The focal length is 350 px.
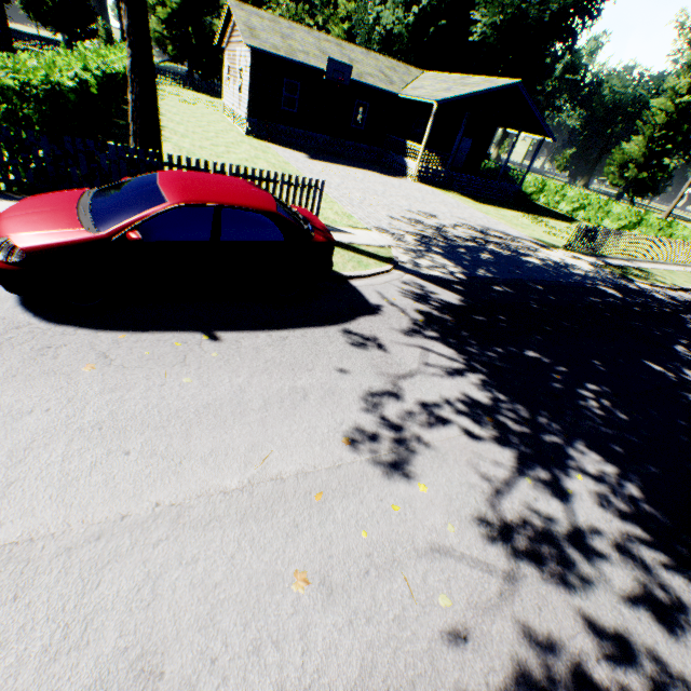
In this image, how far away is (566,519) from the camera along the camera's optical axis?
3885 mm

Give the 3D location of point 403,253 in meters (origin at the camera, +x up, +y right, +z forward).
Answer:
(2.70, 1.69, 10.12)

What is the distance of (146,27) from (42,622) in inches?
434

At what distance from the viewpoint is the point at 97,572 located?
2535 mm

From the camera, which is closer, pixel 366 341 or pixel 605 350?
pixel 366 341

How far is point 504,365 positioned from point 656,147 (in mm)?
85454

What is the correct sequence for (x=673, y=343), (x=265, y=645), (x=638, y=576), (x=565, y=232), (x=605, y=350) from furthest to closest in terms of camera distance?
1. (x=565, y=232)
2. (x=673, y=343)
3. (x=605, y=350)
4. (x=638, y=576)
5. (x=265, y=645)

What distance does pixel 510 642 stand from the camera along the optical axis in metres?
2.79

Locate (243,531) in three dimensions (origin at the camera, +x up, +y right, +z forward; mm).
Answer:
(-1614, -884, 2994)

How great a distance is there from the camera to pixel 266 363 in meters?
4.85

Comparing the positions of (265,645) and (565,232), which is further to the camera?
(565,232)

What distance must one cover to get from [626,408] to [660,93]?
3857 inches

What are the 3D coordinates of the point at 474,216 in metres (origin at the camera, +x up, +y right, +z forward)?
(6.73, 6.73, 18.03)

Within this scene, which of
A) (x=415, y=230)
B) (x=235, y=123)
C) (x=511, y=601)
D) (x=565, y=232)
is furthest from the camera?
(x=235, y=123)

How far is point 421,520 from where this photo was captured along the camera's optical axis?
11.4 ft

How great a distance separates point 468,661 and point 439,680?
0.93 feet

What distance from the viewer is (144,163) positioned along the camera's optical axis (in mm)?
7922

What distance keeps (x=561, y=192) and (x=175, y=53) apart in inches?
1823

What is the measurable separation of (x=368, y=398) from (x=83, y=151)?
812cm

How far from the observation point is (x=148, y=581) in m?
2.56

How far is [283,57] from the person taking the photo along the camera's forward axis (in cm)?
1956

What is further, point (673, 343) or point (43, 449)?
point (673, 343)

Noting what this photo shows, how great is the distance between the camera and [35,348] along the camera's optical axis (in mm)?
4109
